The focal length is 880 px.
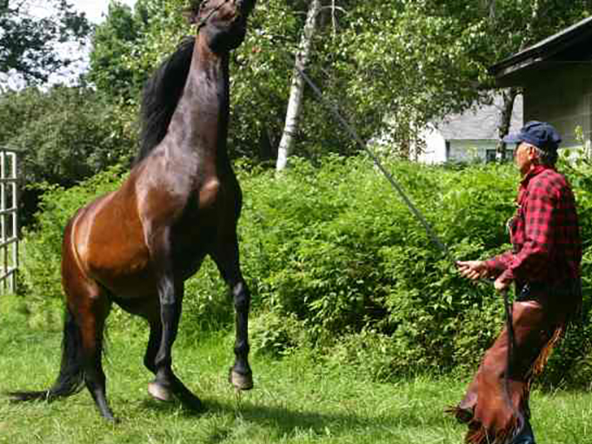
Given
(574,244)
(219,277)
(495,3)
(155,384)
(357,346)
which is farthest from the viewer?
(495,3)

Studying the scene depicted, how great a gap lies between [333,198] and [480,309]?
186cm

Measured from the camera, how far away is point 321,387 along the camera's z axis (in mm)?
6822

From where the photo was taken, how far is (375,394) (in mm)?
6615

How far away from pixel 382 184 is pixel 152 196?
3.05 meters

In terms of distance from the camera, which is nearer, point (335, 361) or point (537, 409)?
point (537, 409)

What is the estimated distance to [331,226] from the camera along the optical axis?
24.4ft

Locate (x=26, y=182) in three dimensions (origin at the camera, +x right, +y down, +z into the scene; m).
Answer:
(-8.23, -1.22, 27.02)

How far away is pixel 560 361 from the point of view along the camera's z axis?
6.80m

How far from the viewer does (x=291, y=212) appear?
8180 mm

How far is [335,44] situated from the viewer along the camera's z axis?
1806 cm

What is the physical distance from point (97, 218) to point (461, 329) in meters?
2.95

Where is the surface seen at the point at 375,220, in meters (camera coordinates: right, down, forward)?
(0.66, -0.01, 7.24)

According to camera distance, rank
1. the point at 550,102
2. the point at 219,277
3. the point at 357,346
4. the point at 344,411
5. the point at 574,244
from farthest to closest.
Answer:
the point at 550,102
the point at 219,277
the point at 357,346
the point at 344,411
the point at 574,244

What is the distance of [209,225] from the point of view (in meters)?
5.16

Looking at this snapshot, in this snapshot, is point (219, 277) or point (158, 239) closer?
point (158, 239)

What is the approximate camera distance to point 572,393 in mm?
6558

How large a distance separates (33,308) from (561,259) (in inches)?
328

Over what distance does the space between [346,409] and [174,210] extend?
2.03m

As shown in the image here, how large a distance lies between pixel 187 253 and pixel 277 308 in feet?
9.02

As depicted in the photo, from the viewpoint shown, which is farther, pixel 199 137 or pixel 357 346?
pixel 357 346

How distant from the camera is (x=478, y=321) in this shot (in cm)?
682

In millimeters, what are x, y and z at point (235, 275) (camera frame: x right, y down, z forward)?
(-368, 326, 5339)
